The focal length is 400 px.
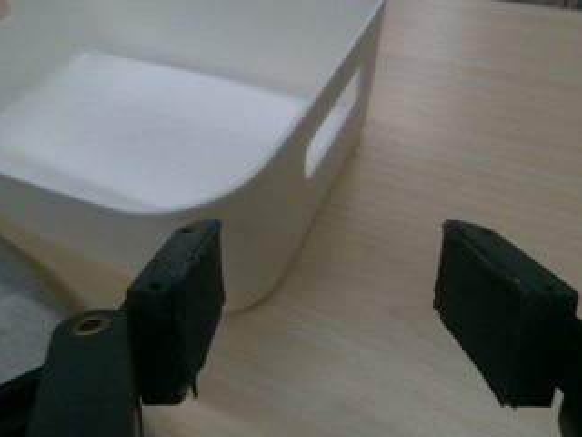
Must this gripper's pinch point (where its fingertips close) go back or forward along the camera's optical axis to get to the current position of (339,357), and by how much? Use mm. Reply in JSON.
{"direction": "forward", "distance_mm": 70}

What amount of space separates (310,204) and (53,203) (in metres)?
0.113

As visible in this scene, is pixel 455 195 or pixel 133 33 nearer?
pixel 455 195

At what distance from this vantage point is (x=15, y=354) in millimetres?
167

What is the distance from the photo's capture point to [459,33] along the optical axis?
342 millimetres

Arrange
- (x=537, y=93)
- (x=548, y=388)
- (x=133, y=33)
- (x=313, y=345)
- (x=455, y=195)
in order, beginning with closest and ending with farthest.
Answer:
(x=548, y=388)
(x=313, y=345)
(x=455, y=195)
(x=537, y=93)
(x=133, y=33)

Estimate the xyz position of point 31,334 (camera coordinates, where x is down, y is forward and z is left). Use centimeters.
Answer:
(5.1, 17.3, 11.4)

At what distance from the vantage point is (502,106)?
11.09 inches

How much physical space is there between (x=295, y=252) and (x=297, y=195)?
2.04 inches

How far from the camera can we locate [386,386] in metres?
0.173

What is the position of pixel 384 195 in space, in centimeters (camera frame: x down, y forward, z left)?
(-1.4, 23.9, -5.7)

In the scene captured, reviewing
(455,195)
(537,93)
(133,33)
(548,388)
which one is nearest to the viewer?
(548,388)

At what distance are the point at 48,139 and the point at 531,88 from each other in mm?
356

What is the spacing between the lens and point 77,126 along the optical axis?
11.35 inches

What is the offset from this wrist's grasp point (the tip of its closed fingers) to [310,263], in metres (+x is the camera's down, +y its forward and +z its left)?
(0.015, 0.101, -0.001)

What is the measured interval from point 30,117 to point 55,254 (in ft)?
0.446

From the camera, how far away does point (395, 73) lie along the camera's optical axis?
0.310 meters

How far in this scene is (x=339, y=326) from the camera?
0.192 meters

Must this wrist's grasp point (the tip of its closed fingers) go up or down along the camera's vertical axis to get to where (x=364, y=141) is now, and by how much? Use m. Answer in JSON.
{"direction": "up", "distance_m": 0.061}

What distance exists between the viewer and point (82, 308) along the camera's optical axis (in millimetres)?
203

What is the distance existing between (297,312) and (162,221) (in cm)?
11.3

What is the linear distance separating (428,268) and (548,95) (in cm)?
18.2

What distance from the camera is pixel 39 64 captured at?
311 mm

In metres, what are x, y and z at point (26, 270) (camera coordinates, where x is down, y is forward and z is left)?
(0.027, 0.206, 0.139)

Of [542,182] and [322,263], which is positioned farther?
[542,182]

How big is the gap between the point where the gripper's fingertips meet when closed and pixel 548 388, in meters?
0.060

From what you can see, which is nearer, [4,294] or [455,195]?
[4,294]
